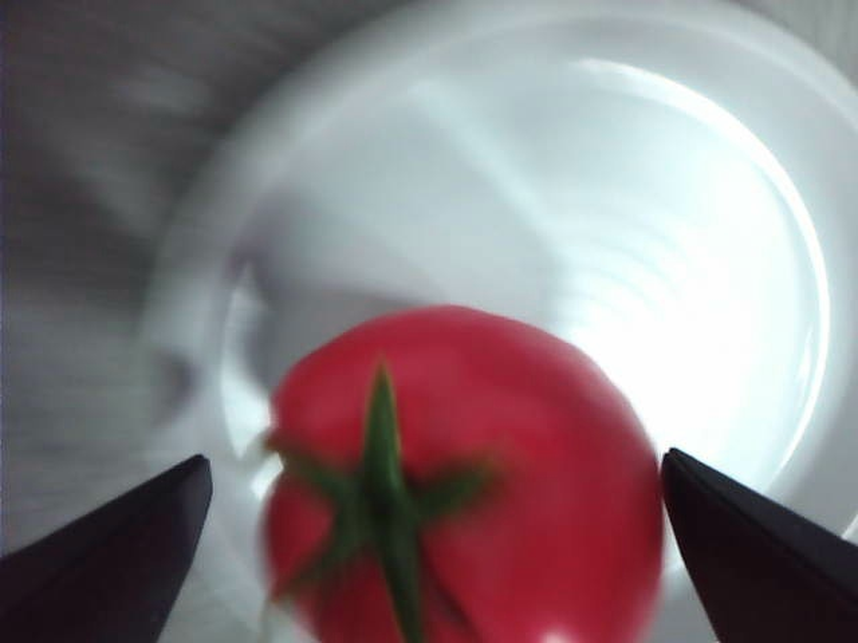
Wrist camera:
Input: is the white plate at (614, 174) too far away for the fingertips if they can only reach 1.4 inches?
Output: Yes
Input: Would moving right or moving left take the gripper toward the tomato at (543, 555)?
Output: Right
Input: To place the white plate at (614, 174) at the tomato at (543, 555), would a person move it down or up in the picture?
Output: Down
